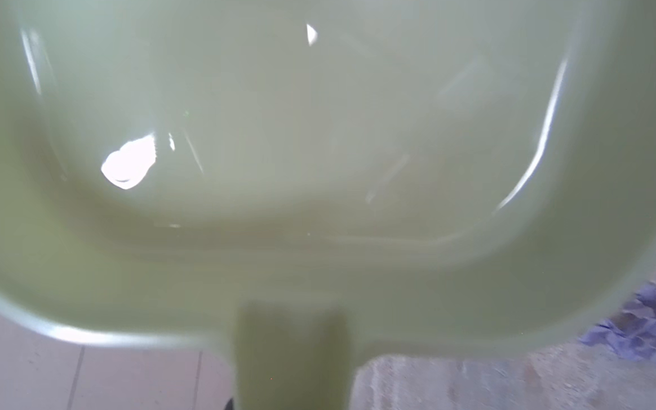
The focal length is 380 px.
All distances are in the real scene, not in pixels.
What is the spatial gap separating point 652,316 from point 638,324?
0.038ft

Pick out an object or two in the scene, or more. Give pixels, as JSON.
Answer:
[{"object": "dustpan", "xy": [279, 73]}]

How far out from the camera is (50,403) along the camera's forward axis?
29.0 centimetres

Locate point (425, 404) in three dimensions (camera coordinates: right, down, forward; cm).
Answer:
(10.1, 19.9, 42.6)

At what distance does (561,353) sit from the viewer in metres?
0.37

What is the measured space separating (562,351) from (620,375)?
0.04 metres

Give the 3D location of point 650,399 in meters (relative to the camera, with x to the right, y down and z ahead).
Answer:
(0.246, 0.140, 0.332)

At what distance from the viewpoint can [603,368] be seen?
35.3 centimetres

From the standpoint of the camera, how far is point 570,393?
0.36 meters

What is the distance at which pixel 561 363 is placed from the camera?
0.37 m

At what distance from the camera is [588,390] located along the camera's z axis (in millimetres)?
355

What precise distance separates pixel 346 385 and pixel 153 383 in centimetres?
36.3

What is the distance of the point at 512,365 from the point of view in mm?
390

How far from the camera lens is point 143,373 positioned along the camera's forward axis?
0.35 meters
